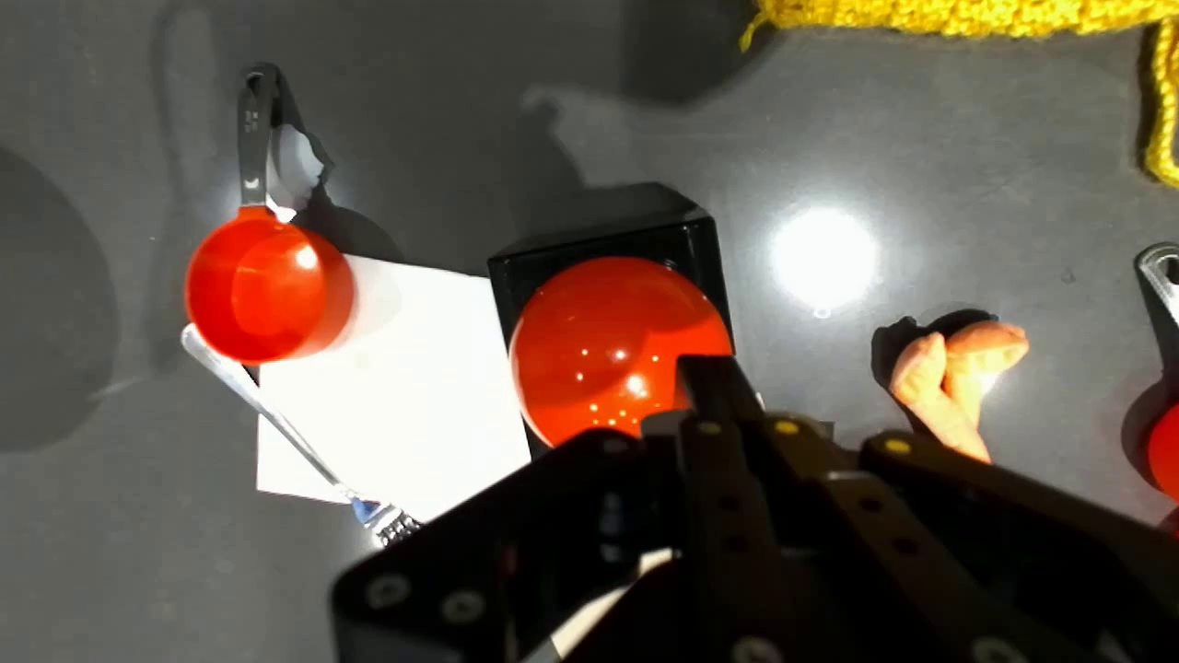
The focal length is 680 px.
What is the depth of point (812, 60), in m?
0.316
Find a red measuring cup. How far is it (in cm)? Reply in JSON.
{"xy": [268, 290], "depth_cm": 36.7}
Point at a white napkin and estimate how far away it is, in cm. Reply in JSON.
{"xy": [405, 387], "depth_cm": 37.7}
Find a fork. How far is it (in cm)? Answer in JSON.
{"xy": [277, 418], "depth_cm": 39.1}
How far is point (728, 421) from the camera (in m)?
0.133
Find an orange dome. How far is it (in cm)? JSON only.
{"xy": [603, 335], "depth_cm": 25.2}
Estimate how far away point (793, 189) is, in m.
0.330
